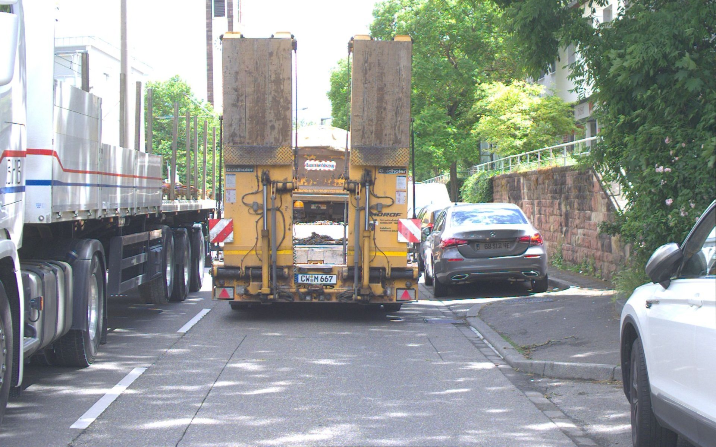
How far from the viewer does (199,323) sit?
51.0ft

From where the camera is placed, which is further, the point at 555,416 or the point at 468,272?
the point at 468,272

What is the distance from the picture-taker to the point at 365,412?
938cm

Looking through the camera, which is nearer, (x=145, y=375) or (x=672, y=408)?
(x=672, y=408)

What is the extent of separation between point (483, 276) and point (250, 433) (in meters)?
11.1

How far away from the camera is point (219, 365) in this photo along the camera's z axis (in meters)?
11.8

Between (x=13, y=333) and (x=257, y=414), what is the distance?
1914 mm

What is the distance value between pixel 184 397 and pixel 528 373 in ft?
10.6

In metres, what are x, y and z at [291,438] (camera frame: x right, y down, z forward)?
(-0.42, 1.42, 8.32)

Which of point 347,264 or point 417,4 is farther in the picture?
point 417,4

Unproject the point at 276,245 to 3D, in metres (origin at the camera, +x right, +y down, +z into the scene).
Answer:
(-0.93, 0.32, 15.10)

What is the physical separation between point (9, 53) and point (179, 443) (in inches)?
104

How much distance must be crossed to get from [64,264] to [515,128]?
25240mm

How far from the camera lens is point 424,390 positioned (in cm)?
1043

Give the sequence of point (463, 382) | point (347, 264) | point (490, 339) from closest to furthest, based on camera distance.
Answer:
point (463, 382), point (490, 339), point (347, 264)

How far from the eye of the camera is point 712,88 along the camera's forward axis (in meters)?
12.4

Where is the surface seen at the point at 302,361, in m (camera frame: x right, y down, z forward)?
(-0.51, 1.36, 12.20)

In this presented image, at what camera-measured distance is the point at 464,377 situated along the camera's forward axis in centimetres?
1114

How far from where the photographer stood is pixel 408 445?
8053 mm

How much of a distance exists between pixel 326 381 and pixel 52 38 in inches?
142

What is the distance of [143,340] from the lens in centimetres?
1380

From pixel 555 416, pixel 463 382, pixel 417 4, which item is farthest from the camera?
pixel 417 4

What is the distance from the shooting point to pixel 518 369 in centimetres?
1173
